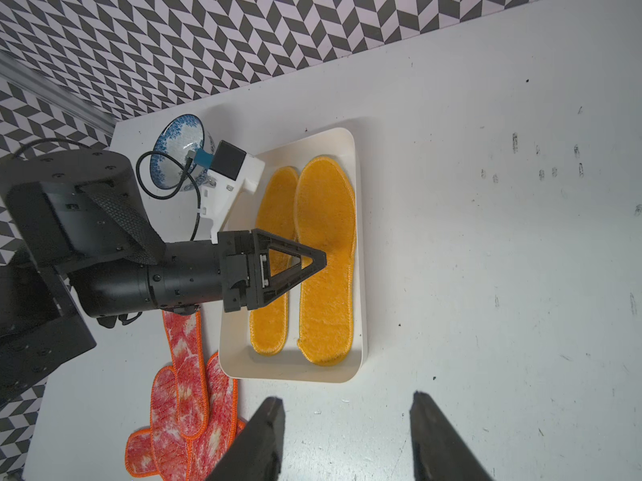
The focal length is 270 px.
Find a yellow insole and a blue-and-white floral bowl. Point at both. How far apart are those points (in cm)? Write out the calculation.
Yellow insole: at (326, 211), depth ≈ 33.6 cm
Blue-and-white floral bowl: at (184, 136), depth ≈ 47.0 cm
Difference in the image plane ≈ 28.7 cm
Depth difference = 47.0 − 33.6 = 13.4 cm
Total distance = √(difference in the image plane² + depth difference²) = √(28.7² + 13.4²) = 31.7 cm
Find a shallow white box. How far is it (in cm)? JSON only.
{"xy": [242, 363], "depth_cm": 33.3}
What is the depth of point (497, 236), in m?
0.271
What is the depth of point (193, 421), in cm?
8.2
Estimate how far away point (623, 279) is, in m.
0.227
